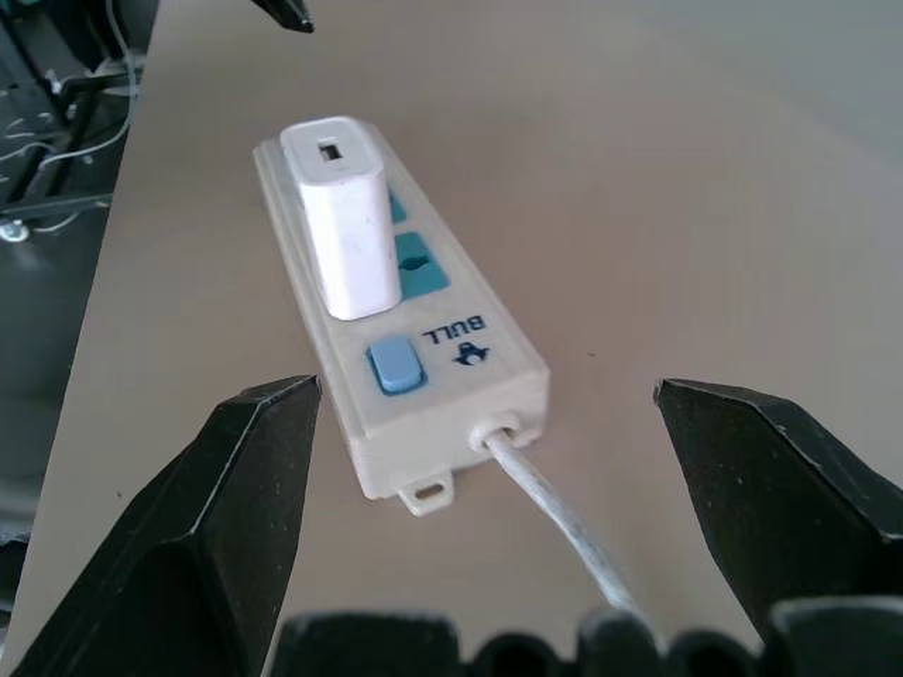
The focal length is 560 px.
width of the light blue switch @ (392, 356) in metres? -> 0.013 metres
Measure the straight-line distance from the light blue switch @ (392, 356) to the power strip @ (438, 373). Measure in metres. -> 0.014 metres
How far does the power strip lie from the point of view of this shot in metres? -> 0.166 metres
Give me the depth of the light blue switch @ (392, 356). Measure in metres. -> 0.166 metres
